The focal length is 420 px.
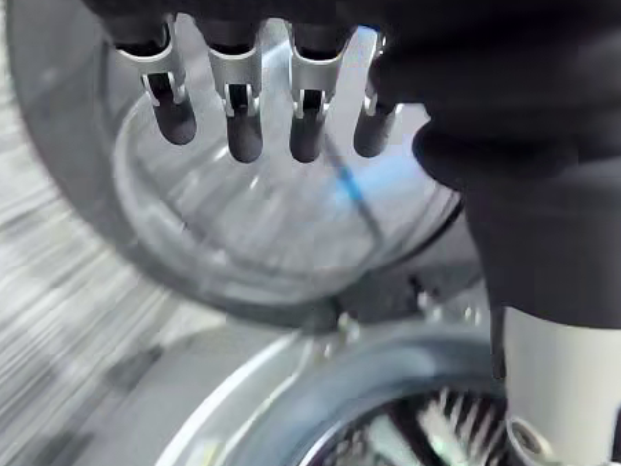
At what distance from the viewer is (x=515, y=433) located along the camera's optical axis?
0.401 ft

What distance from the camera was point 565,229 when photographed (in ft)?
0.23

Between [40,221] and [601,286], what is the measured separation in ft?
2.19

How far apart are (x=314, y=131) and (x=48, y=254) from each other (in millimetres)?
562

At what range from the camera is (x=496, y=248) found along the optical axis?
8.4cm

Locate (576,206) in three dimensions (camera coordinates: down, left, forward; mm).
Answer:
(-4, -43, 65)

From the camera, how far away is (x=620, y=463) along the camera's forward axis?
0.12m

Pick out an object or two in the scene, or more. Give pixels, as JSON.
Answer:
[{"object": "door glass", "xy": [259, 215]}]

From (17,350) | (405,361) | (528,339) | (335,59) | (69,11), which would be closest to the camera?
(528,339)

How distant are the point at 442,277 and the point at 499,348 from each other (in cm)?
30.7

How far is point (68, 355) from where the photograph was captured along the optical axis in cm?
56.3

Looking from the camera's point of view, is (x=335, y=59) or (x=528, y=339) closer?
(x=528, y=339)

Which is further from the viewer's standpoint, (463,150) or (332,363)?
(332,363)

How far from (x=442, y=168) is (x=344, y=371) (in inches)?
15.43

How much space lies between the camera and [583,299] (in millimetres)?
79

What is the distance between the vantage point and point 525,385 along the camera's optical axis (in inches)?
4.10

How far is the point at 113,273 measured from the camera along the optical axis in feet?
2.13

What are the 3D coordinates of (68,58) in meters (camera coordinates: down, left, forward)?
(-0.103, 0.143, 0.245)
